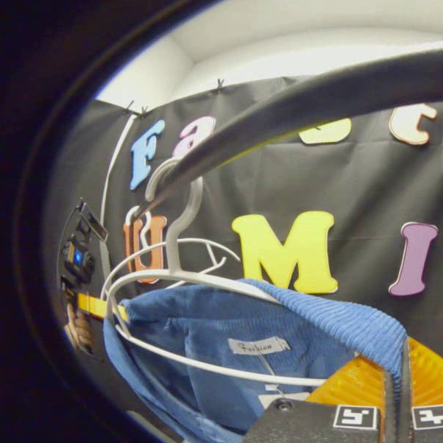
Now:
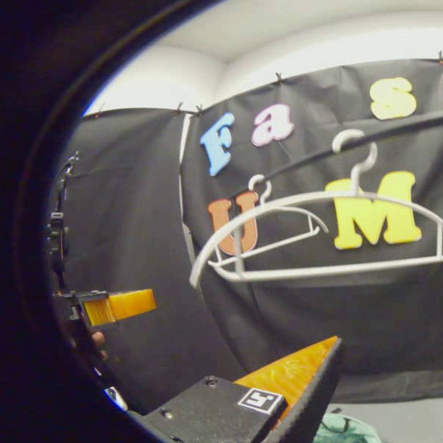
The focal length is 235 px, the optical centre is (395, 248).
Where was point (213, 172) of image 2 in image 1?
[132, 186]
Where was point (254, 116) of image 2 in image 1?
[182, 127]
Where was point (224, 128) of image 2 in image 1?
[153, 137]
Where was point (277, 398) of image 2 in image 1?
on the gripper
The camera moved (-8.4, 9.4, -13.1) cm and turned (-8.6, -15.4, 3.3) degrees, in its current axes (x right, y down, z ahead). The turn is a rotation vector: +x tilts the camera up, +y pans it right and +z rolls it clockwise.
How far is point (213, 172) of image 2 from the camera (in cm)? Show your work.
Same point in image 1: (132, 186)
Lens distortion: too large to triangulate
Depth ≈ 78.0 cm
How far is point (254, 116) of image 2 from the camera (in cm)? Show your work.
Same point in image 1: (182, 127)
Lens distortion: too large to triangulate
Depth ≈ 74.4 cm
